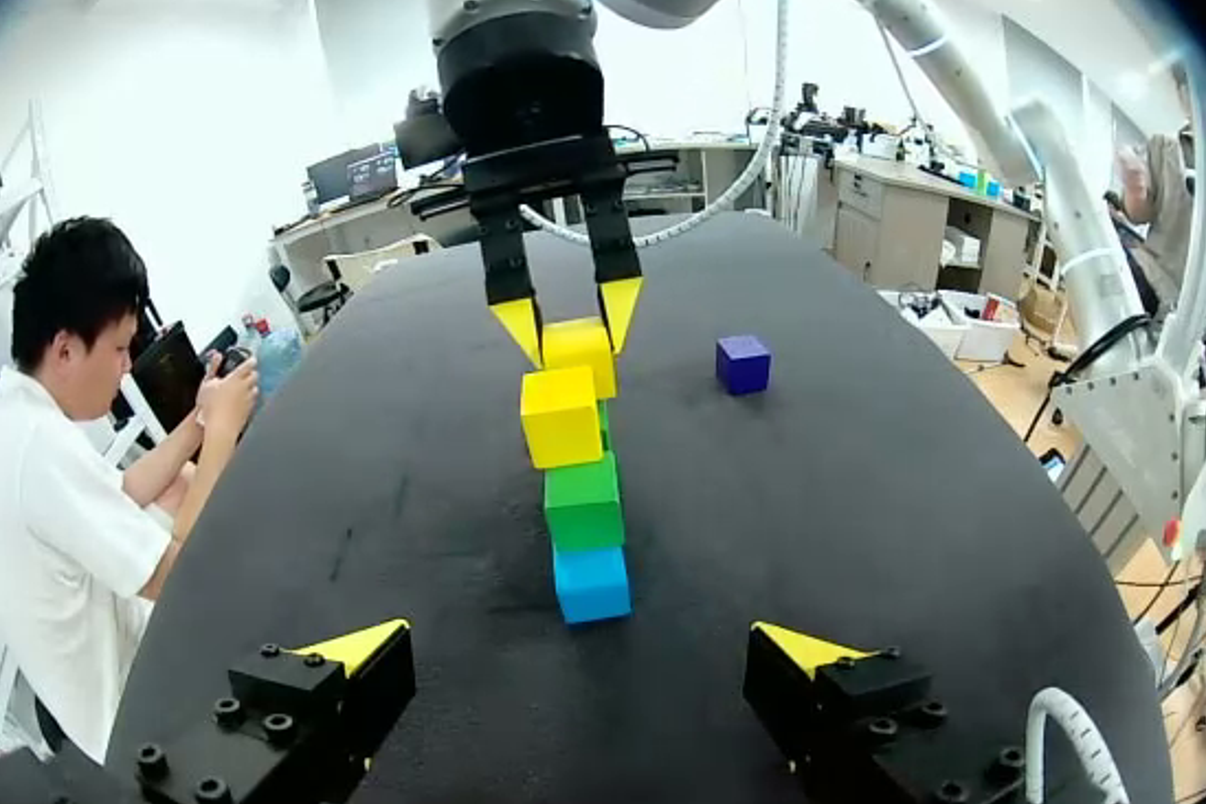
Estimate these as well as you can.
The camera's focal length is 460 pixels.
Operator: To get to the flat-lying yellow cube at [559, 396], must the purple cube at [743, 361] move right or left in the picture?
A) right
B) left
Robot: B) left
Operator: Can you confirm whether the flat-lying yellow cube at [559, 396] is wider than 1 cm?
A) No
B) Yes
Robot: B) Yes
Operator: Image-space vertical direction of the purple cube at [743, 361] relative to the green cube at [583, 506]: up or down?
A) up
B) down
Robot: A) up
